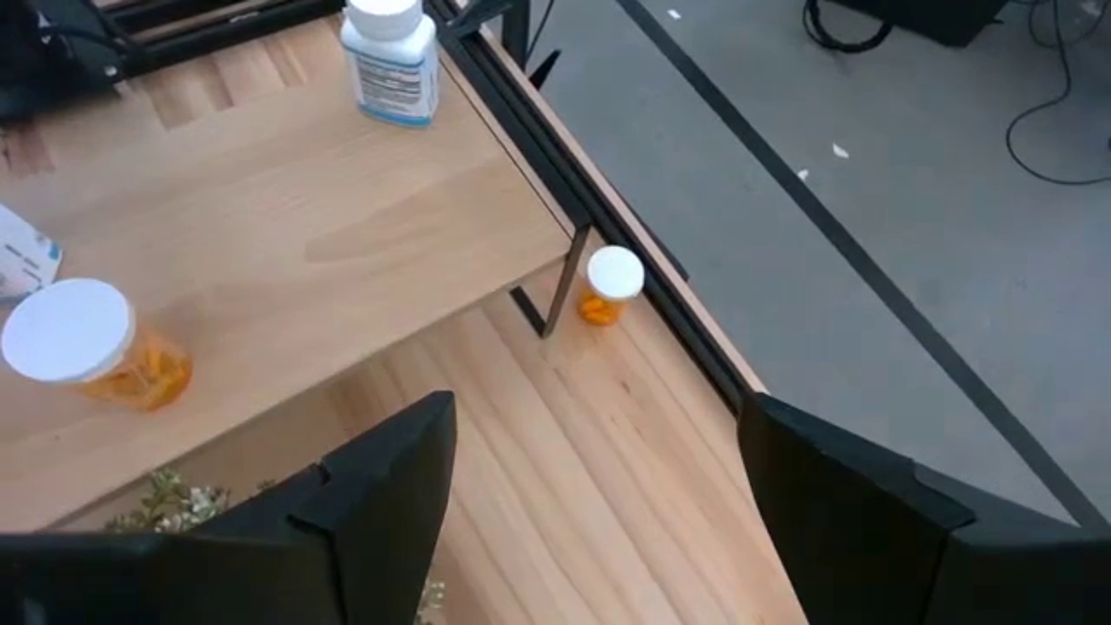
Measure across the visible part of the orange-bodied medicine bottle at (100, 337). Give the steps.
Physical span ≈ 4.5 cm
Edges: (85, 392), (115, 289)
Span in the image = √((115 - 85)² + (392 - 289)²) = 107 px
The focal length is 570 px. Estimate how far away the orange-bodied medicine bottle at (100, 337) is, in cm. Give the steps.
Depth = focal length · physical span / span in the image = 570 · 4.5 / 107 = 24.0 cm
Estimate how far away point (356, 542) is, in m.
0.064
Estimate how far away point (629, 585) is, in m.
0.414
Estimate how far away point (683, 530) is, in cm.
43.5
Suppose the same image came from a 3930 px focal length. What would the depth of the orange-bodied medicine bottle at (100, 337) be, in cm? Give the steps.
Depth = focal length · physical span / span in the image = 3930 · 4.5 / 107 = 165.3 cm
